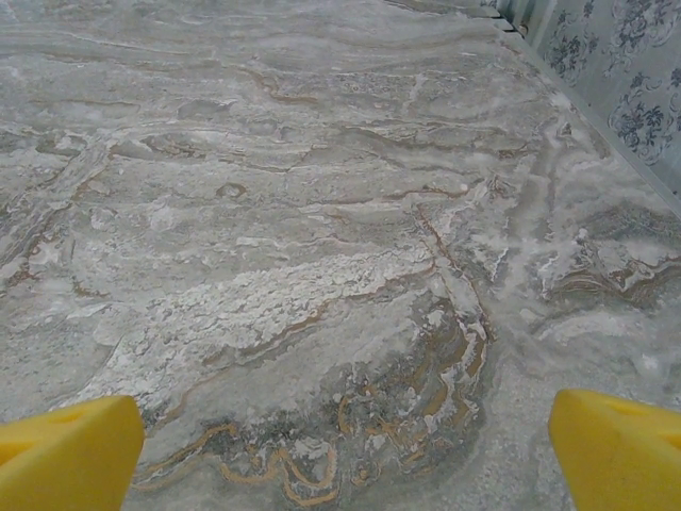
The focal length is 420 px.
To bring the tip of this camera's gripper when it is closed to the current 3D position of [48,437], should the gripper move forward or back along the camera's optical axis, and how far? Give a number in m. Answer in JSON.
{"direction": "back", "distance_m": 0.022}

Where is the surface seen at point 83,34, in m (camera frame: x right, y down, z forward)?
(-0.195, -0.167, 0.310)

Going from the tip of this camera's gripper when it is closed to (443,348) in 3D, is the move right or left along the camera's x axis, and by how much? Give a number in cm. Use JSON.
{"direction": "right", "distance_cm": 3.9}

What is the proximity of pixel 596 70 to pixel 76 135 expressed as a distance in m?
0.408

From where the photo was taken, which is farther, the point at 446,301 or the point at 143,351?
the point at 446,301

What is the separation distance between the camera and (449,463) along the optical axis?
0.140m

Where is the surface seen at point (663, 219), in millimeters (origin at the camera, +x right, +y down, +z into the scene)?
(171, -19, 219)

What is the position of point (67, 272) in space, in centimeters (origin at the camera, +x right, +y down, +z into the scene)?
(-11.9, 0.7, 17.9)

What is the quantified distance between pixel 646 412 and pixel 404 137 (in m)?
0.202

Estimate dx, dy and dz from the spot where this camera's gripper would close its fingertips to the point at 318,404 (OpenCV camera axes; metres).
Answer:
(-0.009, 0.018, 0.056)

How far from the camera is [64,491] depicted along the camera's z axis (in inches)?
2.76

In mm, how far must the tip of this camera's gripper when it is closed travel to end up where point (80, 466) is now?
52

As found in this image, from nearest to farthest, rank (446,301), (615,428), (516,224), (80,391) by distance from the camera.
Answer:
1. (615,428)
2. (80,391)
3. (446,301)
4. (516,224)

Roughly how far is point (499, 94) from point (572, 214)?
117 millimetres

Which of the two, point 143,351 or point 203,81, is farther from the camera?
point 203,81

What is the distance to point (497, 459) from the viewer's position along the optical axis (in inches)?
5.55

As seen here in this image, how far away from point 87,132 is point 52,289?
111 millimetres

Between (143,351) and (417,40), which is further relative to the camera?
(417,40)

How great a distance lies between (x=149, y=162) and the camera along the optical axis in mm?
225

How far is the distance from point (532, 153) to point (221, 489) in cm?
23.6

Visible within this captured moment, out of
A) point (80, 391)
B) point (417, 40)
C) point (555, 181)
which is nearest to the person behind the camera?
point (80, 391)

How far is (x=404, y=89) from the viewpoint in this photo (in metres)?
0.286

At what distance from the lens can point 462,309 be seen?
0.178m

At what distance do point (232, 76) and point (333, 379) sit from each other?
0.225 metres

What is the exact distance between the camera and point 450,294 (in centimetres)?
18.2

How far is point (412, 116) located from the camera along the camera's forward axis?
26.6cm

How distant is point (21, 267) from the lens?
0.588 ft
